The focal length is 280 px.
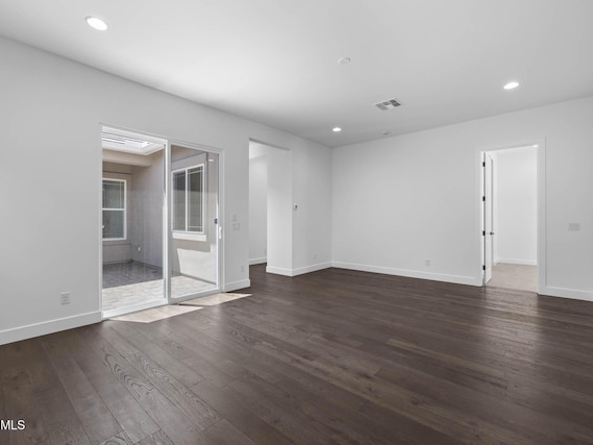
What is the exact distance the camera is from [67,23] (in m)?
2.43

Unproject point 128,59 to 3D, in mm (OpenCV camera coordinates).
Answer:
(-1836, -1774, 3017)

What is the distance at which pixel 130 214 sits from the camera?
4173mm

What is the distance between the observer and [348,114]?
478 cm

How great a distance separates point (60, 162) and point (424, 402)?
3973mm

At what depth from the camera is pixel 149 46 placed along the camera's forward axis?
9.17ft

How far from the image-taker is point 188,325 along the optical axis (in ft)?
10.4

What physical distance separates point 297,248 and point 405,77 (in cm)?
373

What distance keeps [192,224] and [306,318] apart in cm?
226

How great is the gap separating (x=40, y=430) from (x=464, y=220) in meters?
5.99

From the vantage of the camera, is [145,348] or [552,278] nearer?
[145,348]

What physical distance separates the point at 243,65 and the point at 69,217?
2.56 meters

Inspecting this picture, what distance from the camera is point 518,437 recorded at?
63.4 inches

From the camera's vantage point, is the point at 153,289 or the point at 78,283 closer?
the point at 78,283

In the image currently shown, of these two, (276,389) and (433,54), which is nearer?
(276,389)

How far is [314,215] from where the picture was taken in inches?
259

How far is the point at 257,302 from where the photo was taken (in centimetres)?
407

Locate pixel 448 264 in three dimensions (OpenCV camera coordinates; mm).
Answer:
(2852, 785, 5480)

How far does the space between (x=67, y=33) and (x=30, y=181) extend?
1473 mm

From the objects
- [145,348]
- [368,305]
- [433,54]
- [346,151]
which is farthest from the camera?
[346,151]

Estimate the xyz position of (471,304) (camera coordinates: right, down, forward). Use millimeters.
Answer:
(2427, 1147, 4066)

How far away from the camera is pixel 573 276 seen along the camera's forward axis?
173 inches

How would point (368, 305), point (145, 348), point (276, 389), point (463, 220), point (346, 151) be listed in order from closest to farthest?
point (276, 389) → point (145, 348) → point (368, 305) → point (463, 220) → point (346, 151)
